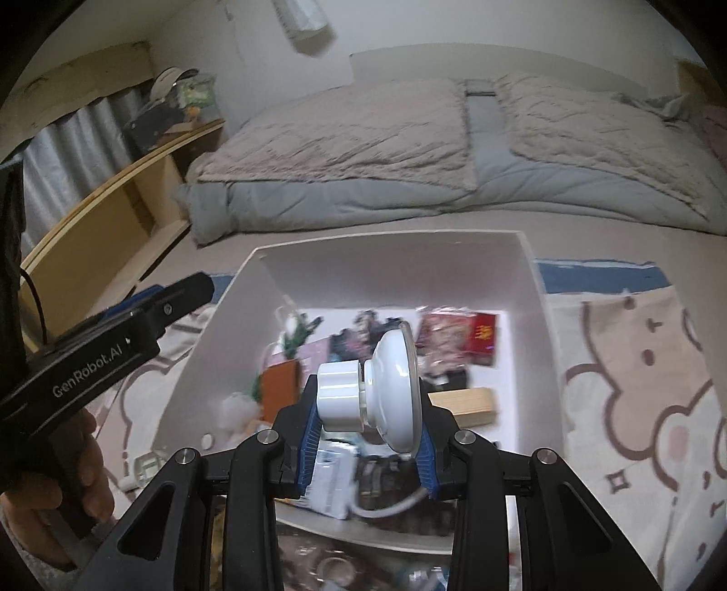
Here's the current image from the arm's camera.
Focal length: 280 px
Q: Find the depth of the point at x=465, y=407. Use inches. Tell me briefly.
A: In this image, the depth of the point at x=465, y=407 is roughly 8.6 inches.
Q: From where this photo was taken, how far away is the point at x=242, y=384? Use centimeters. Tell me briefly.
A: From the lens, the point at x=242, y=384 is about 30.0 centimeters away.
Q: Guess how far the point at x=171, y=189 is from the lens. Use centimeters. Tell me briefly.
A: The distance from the camera to the point at x=171, y=189 is 72.3 centimeters.
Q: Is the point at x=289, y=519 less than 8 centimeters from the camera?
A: nope
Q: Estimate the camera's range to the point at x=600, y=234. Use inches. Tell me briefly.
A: The point at x=600, y=234 is at a depth of 16.1 inches.
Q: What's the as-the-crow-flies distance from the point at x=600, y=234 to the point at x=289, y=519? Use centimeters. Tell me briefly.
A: The distance of the point at x=600, y=234 from the point at x=289, y=519 is about 66.5 centimeters.
